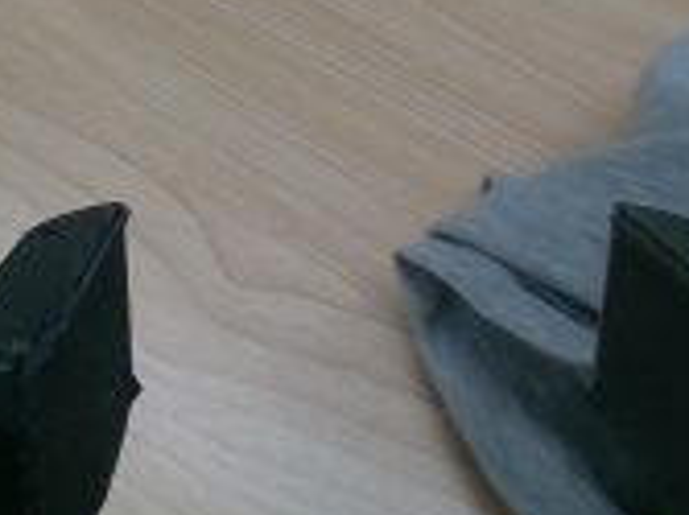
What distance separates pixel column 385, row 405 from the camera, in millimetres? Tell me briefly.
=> 189mm.
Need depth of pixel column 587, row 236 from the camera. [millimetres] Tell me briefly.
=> About 185mm.
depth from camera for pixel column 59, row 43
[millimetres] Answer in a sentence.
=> The depth is 250mm.
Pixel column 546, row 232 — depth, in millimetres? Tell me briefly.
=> 187mm from the camera.
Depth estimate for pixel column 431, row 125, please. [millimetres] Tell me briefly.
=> Close to 231mm.
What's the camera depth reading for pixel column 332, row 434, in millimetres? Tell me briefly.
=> Around 186mm.
